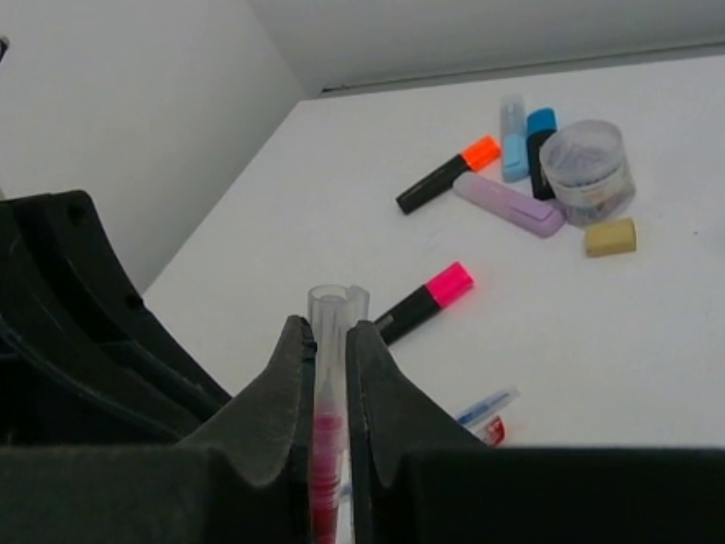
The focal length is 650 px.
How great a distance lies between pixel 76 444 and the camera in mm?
172

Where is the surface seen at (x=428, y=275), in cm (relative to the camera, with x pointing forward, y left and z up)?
(53.7, -5.4, -0.2)

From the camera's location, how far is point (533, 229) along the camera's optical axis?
0.505 m

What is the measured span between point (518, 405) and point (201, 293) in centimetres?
38.6

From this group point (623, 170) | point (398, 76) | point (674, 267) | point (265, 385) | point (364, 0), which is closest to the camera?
point (265, 385)

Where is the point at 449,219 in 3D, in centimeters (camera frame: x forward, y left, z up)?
(57.0, -7.6, 4.7)

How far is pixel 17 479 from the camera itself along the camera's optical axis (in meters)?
0.033

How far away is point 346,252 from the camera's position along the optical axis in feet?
2.005

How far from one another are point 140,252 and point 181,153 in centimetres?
14.5

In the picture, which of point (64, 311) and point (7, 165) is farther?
point (7, 165)

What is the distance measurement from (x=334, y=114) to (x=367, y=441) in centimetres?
76.6

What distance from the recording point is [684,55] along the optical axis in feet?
1.953

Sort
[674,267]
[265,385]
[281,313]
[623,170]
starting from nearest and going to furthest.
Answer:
[265,385] → [674,267] → [623,170] → [281,313]

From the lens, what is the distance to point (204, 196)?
0.902 m

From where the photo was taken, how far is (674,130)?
510mm

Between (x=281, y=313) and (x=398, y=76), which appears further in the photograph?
(x=398, y=76)

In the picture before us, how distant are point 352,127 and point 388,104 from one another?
0.051 meters

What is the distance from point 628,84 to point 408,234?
23.7cm

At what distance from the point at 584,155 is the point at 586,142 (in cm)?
1.3

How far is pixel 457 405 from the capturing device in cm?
44.1

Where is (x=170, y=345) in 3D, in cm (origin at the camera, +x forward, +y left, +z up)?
(18.8, 5.6, -2.1)

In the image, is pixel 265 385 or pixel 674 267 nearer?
pixel 265 385

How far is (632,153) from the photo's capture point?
1.691 feet
